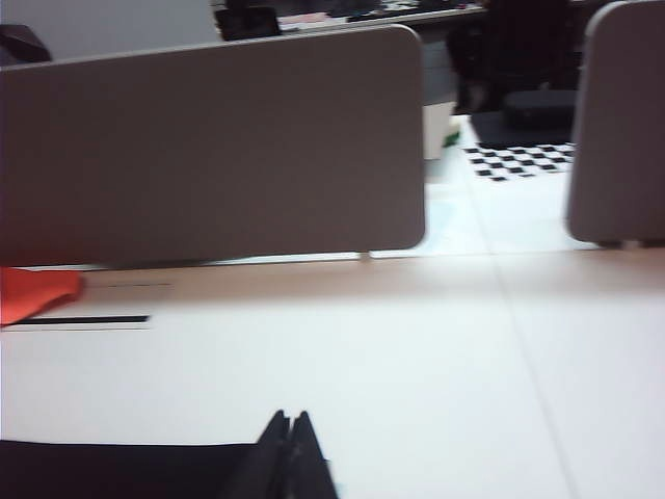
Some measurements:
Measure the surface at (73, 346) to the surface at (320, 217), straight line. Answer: 15.7 inches
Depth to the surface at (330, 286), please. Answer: 28.7 inches
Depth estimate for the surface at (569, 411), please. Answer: 19.4 inches
